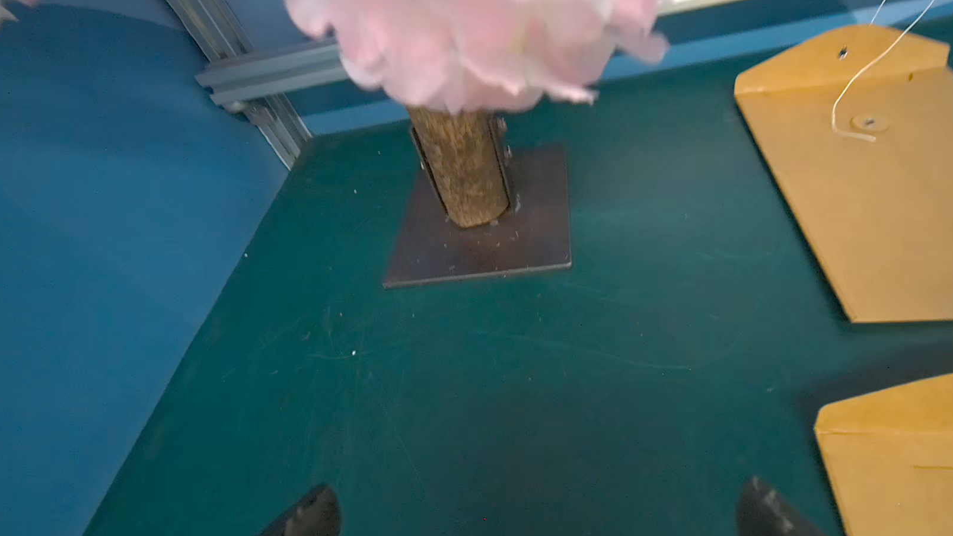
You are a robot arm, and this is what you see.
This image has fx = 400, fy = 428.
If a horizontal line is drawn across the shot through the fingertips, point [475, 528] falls below it.
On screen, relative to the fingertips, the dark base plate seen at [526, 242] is higher.
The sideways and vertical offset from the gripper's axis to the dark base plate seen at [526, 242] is 7 mm to the left and 35 mm down.
